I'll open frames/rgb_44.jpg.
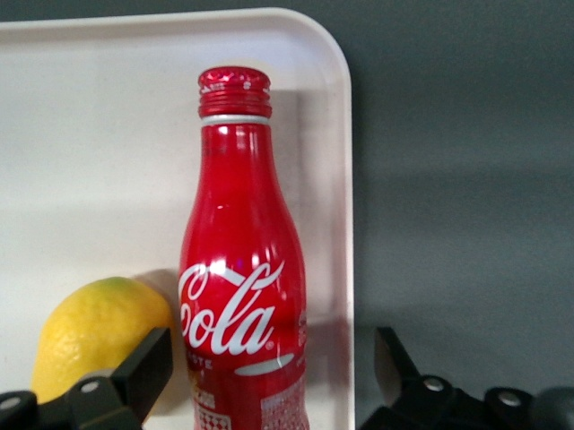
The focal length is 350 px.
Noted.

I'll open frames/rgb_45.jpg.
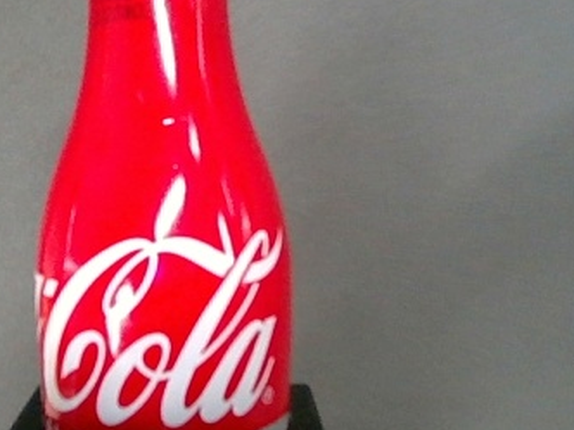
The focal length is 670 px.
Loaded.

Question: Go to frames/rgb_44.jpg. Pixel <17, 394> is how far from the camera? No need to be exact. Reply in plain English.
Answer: It's roughly 0.09 m from the lens.

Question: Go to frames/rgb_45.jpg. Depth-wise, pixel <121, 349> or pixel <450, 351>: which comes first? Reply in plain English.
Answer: That's pixel <121, 349>.

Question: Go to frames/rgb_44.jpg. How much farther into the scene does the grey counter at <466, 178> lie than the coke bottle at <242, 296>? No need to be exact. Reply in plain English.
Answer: 0.04 m farther.

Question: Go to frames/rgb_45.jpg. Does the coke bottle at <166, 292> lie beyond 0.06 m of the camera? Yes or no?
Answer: Yes.

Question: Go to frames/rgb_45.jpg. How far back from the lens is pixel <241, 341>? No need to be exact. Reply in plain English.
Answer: Somewhere near 0.11 m.

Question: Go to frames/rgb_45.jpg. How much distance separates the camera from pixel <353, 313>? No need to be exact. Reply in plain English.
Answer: I'd say 0.24 m.

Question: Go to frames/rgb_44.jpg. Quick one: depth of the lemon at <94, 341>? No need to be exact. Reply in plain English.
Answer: It's 0.13 m away.

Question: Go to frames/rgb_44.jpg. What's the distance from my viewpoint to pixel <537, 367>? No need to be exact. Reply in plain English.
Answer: Close to 0.18 m.

